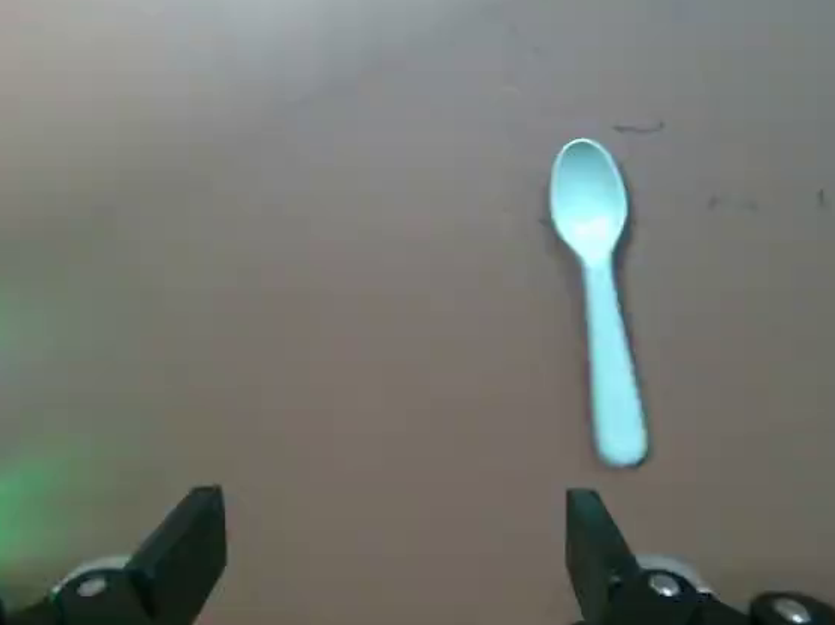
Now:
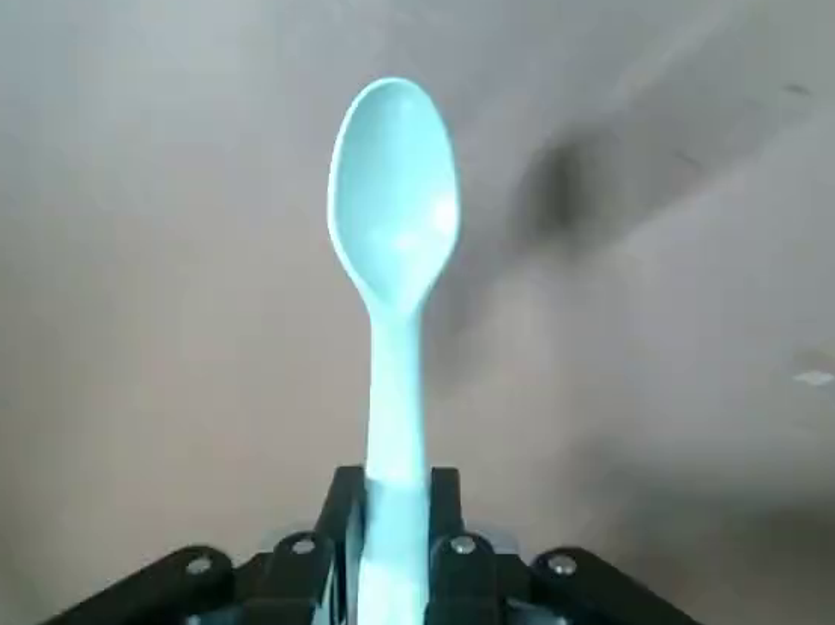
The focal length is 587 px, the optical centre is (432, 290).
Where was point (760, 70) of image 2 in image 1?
out of view
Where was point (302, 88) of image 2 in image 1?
out of view
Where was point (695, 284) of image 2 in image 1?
out of view
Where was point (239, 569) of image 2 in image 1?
on the gripper
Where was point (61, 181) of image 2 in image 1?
out of view
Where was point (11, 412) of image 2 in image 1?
out of view
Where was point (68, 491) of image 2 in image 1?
out of view
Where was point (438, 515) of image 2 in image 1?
on the gripper
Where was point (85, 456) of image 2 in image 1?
out of view
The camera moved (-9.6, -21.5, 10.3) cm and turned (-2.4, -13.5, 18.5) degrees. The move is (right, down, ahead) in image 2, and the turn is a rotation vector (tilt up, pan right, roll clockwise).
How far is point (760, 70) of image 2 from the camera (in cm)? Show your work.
Same point in image 1: out of view, so can't triangulate
Depth: about 14.0 cm
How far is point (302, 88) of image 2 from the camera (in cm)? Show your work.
Same point in image 1: out of view, so can't triangulate
Depth: about 19.8 cm
